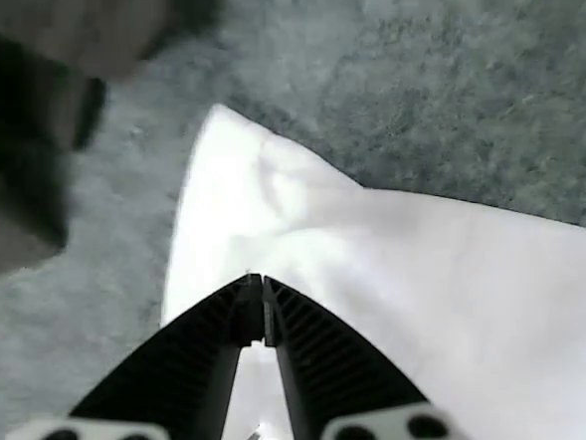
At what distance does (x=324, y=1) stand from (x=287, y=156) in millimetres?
51

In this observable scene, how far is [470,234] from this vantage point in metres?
0.177

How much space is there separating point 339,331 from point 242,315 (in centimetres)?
2.8

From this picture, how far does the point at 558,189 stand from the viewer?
0.563 feet

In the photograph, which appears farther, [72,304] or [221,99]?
[72,304]

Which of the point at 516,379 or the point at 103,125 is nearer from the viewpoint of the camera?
the point at 103,125

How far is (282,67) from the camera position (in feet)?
0.472

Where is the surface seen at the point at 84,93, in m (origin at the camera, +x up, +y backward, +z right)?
(0.042, -0.148, -0.069)

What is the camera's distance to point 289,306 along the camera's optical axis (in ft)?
0.384

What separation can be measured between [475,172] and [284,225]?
72mm

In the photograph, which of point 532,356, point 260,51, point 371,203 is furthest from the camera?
point 532,356

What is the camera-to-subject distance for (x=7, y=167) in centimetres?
15.9

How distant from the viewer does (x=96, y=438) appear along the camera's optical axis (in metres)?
0.071

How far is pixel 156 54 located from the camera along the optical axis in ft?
0.468

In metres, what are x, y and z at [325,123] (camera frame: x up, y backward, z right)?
(0.033, -0.154, 0.011)

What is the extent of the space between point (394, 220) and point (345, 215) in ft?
0.062

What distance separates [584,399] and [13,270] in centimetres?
25.4

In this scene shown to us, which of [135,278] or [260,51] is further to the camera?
[135,278]

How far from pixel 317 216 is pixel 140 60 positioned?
8.1 centimetres

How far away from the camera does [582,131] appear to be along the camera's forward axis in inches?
6.35

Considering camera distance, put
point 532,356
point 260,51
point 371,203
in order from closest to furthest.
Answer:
point 260,51, point 371,203, point 532,356

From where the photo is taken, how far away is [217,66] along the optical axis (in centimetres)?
14.4

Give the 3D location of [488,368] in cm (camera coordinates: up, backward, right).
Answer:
(-6.5, -20.4, 8.6)
